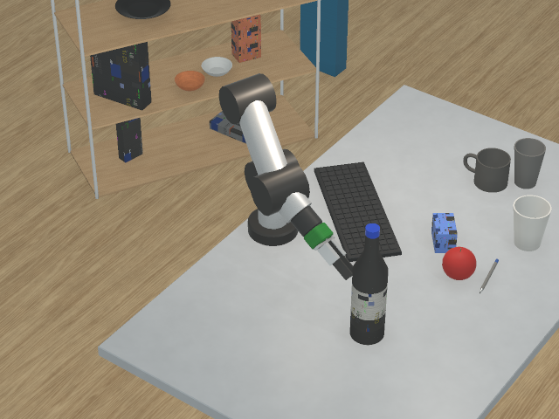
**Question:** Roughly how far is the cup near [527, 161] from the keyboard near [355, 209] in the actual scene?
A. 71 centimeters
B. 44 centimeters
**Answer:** B

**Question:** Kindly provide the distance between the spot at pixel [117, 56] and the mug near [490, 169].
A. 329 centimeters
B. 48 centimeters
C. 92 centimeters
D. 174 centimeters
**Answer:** D

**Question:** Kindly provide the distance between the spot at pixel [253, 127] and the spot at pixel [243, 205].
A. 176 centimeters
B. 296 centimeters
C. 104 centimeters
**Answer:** A

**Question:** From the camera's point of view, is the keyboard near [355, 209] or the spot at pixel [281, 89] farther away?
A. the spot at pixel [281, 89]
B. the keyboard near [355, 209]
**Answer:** A

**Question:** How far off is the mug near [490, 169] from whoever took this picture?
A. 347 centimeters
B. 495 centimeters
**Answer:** A

